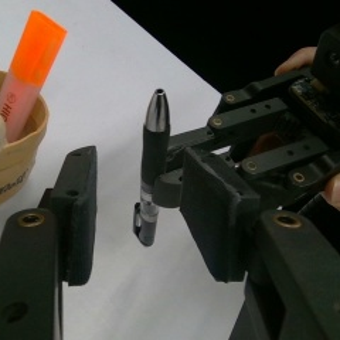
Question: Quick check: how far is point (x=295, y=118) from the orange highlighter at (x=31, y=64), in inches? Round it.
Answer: About 6 in apart.

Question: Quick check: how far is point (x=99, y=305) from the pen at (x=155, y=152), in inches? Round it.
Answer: About 6 in apart.

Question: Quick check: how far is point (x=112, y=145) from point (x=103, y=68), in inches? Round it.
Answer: About 5 in apart.

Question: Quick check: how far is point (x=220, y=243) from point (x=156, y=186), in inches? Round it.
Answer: About 3 in apart.

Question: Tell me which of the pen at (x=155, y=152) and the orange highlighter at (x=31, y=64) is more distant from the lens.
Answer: The orange highlighter is further away.

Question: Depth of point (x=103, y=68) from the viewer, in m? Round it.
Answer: That's 0.40 m.

